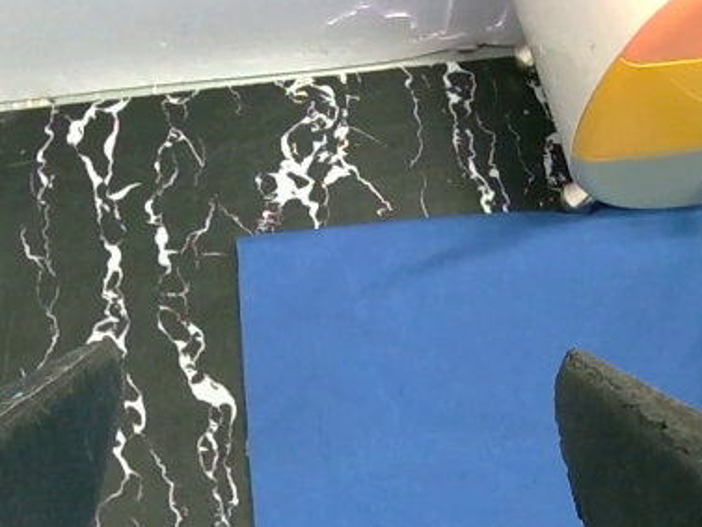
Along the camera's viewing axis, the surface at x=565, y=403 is 142 mm out.
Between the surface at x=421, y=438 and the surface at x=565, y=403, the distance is 300 mm.
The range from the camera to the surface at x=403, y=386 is 445 mm.
